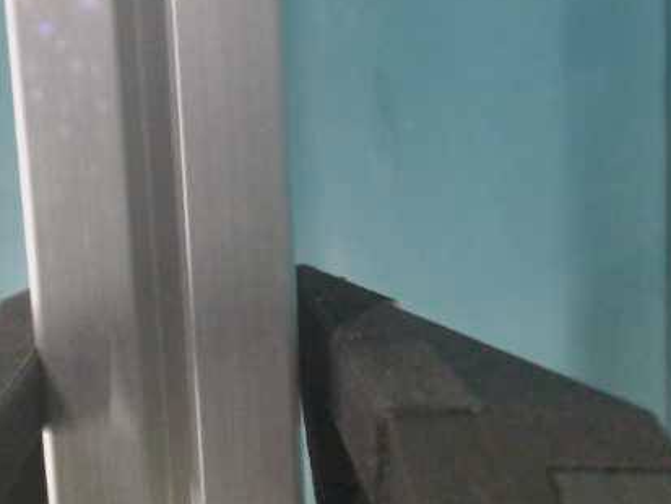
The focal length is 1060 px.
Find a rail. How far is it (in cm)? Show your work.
Pixel: (147, 158)
Opposite edges: (25, 218), (288, 204)
Size in the image = sqrt((288 - 25)**2 + (218 - 204)**2) = 263 px
True size ~ 2.7 cm
Distance = focal length * true size / size in the image = 1060 * 2.7 / 263 = 10.9 cm
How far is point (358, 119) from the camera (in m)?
0.49
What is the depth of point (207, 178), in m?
0.11
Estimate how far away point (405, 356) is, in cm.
10.0
